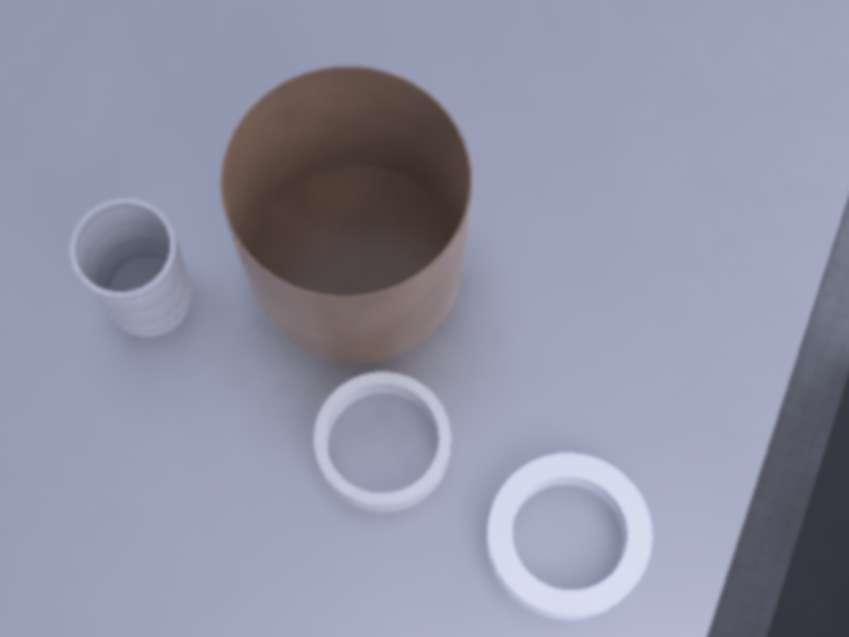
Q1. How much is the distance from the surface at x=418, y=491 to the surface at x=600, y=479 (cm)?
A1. 12

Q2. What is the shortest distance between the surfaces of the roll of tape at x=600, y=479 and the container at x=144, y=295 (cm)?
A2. 25

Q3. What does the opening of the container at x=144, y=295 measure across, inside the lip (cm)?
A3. 6

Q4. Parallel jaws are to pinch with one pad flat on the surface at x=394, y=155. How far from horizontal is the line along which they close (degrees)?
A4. 2

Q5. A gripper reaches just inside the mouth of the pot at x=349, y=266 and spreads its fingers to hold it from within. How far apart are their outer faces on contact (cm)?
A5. 15

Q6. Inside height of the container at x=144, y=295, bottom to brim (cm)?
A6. 8

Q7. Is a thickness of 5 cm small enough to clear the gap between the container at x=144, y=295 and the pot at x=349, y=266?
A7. no

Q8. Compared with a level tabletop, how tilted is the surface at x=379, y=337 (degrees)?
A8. 89

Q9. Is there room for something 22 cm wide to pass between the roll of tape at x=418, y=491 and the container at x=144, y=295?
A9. no

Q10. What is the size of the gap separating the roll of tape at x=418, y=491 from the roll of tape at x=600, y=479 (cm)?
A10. 4

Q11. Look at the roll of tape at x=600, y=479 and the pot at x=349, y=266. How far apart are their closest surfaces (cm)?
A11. 12

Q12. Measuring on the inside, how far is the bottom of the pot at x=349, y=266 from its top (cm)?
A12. 13

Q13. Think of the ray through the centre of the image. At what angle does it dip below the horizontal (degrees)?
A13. 71

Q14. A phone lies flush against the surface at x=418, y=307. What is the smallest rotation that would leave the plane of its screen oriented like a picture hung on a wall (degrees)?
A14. 1

